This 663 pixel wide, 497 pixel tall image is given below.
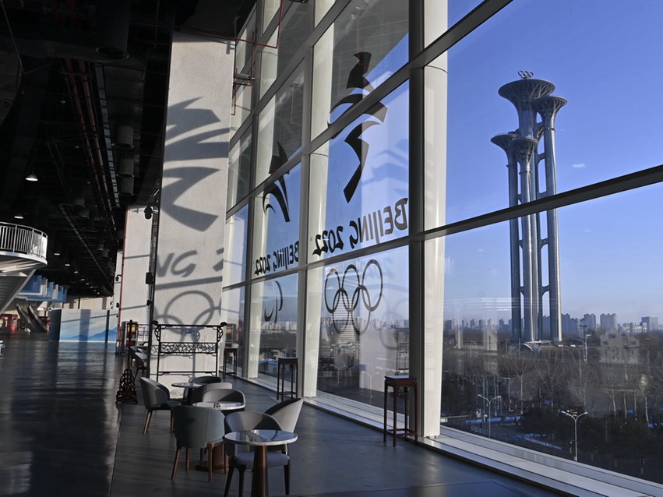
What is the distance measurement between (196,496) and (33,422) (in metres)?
4.28

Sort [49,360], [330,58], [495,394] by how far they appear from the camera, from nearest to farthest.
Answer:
[495,394], [330,58], [49,360]

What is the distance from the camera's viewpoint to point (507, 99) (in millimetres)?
5706

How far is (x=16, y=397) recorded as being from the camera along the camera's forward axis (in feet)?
32.1

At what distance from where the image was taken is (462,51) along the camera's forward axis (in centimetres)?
636

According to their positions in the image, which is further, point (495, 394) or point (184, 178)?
point (184, 178)

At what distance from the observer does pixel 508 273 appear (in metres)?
5.54

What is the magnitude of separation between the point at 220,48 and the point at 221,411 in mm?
7812

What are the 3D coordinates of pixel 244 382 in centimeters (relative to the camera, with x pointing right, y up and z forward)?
(-204, -313, 1317)

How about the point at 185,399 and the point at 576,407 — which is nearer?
the point at 576,407

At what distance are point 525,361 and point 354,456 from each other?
6.59 ft

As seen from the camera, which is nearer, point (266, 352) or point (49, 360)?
point (266, 352)

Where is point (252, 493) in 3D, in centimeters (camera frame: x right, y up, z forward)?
(-58, -179, 411)

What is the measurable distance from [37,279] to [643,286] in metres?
43.5

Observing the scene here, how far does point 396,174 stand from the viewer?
7.51 m

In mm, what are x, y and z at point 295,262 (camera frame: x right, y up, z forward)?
(-704, -283, 11058)

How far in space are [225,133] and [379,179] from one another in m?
4.06

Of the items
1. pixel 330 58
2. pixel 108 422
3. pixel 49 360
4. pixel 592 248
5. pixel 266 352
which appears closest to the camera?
pixel 592 248

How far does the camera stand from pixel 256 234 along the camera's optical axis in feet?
45.0

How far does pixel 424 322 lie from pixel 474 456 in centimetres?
156

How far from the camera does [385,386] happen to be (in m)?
6.39

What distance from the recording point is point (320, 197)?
9978 mm

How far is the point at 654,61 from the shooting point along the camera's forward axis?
424 cm
